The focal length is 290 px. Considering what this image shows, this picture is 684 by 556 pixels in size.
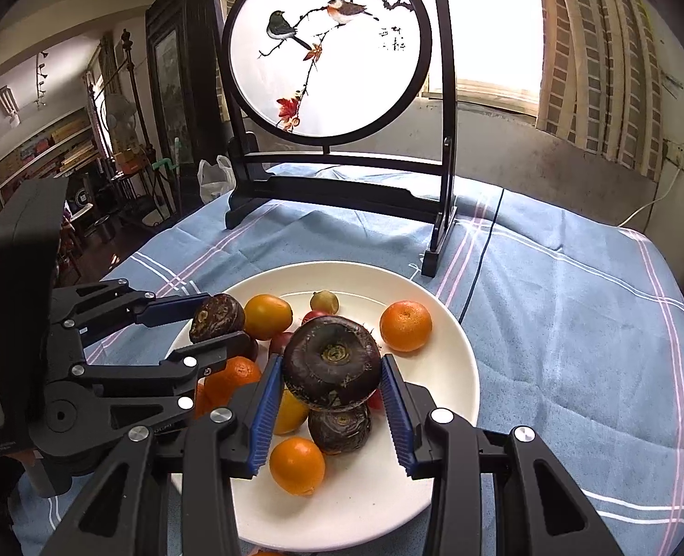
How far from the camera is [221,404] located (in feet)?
0.58

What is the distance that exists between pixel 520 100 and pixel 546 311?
79.7 cm

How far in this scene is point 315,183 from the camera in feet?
1.36

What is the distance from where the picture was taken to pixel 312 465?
0.14 metres

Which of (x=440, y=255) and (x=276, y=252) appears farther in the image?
(x=276, y=252)

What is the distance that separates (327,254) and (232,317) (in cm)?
21.8

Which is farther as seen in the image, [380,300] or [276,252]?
[276,252]

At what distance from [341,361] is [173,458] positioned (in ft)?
0.24

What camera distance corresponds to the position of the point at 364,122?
324 millimetres

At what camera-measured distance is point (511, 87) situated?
650 millimetres

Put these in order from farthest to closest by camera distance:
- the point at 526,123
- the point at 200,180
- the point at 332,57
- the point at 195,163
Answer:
1. the point at 195,163
2. the point at 200,180
3. the point at 526,123
4. the point at 332,57

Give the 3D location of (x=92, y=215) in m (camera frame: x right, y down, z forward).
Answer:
(-3.200, -0.854, 2.561)

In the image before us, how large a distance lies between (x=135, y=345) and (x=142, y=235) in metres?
2.49

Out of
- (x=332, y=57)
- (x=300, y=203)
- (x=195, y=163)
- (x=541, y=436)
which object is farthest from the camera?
(x=195, y=163)

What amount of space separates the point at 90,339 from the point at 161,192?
231.8cm

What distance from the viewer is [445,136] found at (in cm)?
27.9

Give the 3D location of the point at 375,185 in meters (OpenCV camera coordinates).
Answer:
(0.045, -0.126, 0.373)

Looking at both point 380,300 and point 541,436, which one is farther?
point 380,300

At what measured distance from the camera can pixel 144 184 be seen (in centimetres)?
238.3

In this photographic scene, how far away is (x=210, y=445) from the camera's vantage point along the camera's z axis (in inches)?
2.31

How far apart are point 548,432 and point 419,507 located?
0.428 ft

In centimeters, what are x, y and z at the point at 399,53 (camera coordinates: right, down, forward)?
(6.8, -26.0, 24.9)

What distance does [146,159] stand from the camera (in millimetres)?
1786
